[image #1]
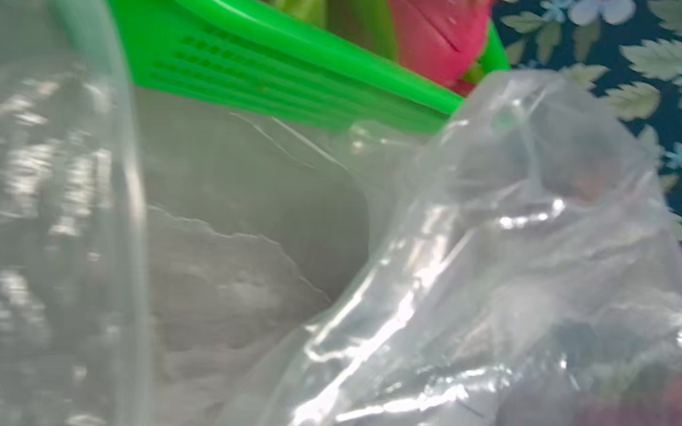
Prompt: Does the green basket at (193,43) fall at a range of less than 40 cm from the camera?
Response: yes

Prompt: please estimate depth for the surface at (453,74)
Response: approximately 30.0 cm

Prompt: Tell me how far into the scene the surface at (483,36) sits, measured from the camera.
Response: approximately 29.8 cm

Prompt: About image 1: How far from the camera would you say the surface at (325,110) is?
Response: approximately 30.1 cm

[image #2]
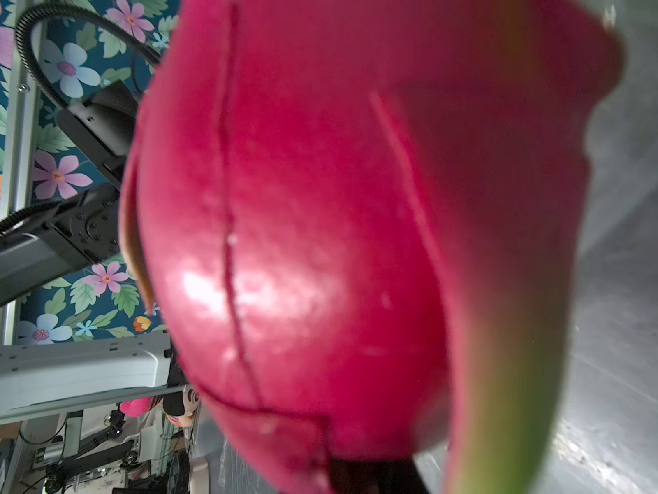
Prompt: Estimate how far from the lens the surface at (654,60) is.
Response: approximately 14.0 cm

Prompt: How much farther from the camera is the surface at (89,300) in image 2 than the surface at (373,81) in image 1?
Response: 42.7 cm

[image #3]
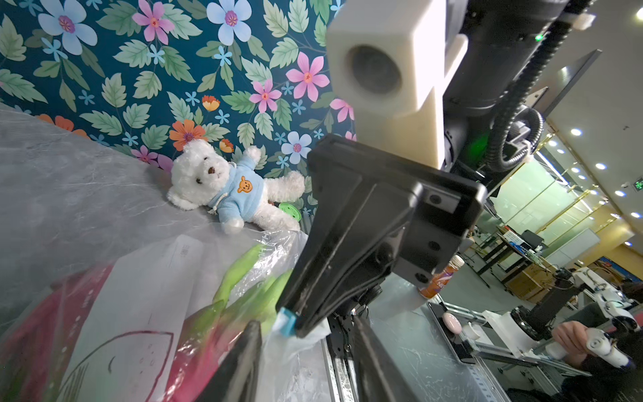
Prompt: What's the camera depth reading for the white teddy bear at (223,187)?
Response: approximately 49.0 cm

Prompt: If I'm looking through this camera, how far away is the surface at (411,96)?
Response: approximately 7.1 cm

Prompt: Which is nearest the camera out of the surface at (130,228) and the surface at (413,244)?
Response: the surface at (413,244)

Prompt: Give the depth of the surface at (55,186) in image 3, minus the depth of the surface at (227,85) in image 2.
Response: 31.9 cm

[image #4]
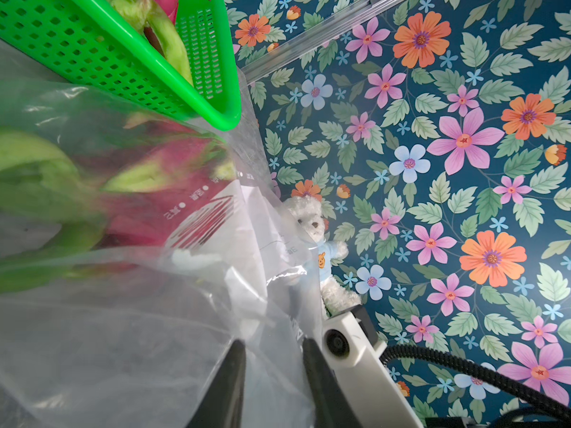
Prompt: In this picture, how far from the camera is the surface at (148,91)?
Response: approximately 21.0 cm

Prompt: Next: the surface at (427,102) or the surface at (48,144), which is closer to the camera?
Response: the surface at (48,144)

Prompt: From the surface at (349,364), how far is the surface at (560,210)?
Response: approximately 66.7 cm

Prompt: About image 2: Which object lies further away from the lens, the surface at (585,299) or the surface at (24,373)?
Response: the surface at (24,373)

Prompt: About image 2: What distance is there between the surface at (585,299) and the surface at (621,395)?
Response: approximately 4.9 cm

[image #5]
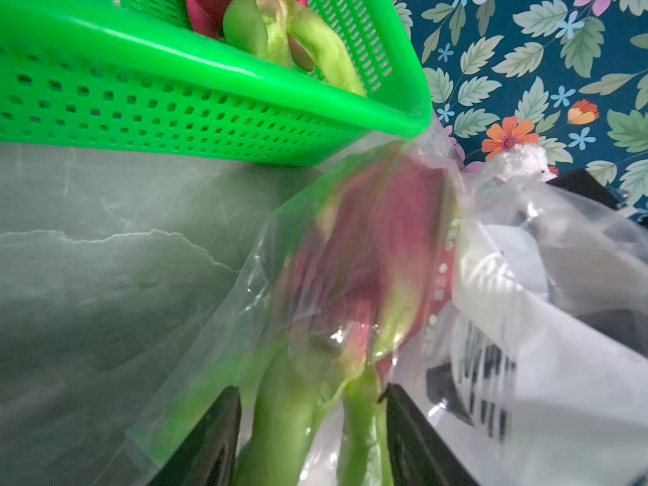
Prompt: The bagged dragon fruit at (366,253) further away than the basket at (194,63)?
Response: yes

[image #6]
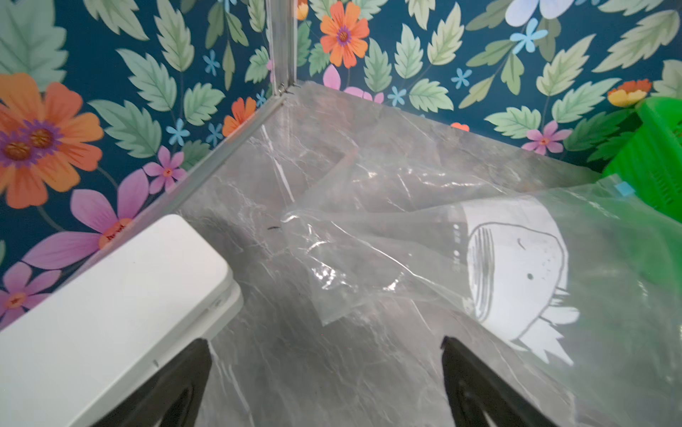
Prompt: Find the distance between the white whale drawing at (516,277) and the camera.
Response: approximately 15.5 cm

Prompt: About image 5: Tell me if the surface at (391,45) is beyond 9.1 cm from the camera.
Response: yes

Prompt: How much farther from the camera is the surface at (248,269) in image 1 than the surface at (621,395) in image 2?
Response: 10.3 cm

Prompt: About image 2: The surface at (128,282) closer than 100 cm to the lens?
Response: yes

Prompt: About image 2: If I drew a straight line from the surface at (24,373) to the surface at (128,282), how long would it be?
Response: approximately 37.8 cm

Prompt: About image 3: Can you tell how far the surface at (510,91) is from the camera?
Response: approximately 14.3 cm

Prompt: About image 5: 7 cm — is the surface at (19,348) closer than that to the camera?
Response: no

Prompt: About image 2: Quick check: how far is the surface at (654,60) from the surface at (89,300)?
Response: approximately 90.5 cm

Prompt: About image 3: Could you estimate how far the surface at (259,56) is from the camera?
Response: approximately 51.2 cm

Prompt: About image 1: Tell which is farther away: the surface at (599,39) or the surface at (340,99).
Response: the surface at (599,39)

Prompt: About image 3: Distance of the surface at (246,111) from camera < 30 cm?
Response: no

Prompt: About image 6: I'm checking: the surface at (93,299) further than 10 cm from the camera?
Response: yes

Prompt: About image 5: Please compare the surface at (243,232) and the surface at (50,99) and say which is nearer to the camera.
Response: the surface at (50,99)

